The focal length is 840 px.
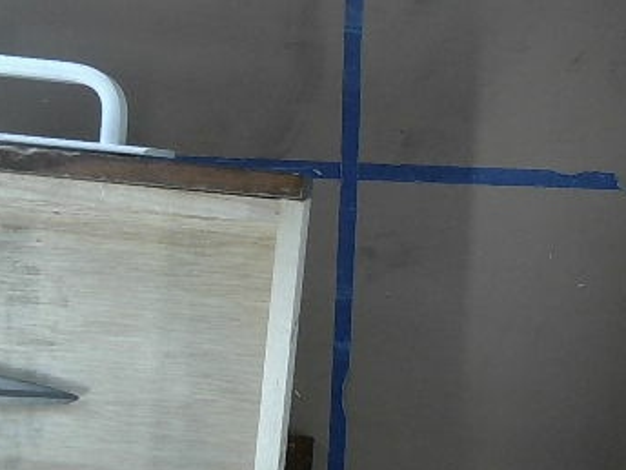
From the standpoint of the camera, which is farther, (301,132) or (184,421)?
(301,132)

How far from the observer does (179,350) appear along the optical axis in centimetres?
37.8

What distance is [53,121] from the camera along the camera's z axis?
485mm

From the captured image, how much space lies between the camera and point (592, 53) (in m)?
0.458

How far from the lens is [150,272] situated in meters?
0.375

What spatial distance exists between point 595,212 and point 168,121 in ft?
0.816

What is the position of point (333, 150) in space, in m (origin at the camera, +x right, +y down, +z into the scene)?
(0.012, -0.048, 0.477)

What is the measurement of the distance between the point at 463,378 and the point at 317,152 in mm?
159

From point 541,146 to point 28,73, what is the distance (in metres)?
0.273

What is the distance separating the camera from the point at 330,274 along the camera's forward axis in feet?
1.610

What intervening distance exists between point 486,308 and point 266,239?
17.4 cm

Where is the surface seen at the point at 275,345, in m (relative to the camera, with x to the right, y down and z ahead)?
(-0.015, 0.044, 0.337)

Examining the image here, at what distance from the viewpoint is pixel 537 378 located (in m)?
0.494

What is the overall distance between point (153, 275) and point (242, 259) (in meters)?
0.040

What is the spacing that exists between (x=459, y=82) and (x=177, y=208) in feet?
0.676

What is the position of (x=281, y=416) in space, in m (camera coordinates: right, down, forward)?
(-0.013, 0.073, 0.339)

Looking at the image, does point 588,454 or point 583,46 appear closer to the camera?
point 583,46

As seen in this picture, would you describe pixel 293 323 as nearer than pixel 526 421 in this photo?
Yes

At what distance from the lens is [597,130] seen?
0.465 meters

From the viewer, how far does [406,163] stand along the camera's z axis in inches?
18.73

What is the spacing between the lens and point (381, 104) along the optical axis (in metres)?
0.471

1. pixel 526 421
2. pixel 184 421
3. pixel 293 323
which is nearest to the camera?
pixel 293 323

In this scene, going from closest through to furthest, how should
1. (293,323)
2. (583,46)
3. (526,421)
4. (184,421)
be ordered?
1. (293,323)
2. (184,421)
3. (583,46)
4. (526,421)
